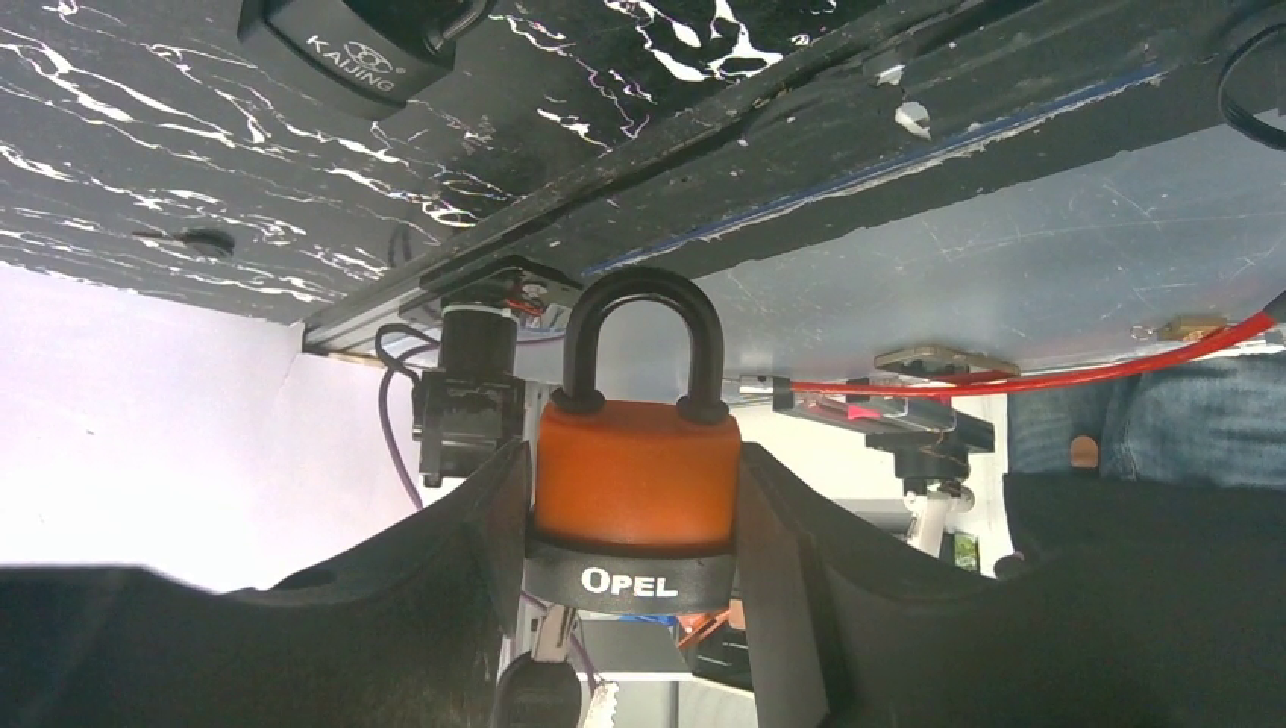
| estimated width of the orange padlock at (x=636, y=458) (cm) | 4.1 |
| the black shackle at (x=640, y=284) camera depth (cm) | 13.5 |
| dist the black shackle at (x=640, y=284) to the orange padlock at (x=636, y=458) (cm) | 3.5 |
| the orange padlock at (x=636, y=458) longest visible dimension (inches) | 2.8 |
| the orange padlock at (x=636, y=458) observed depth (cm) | 13.1 |
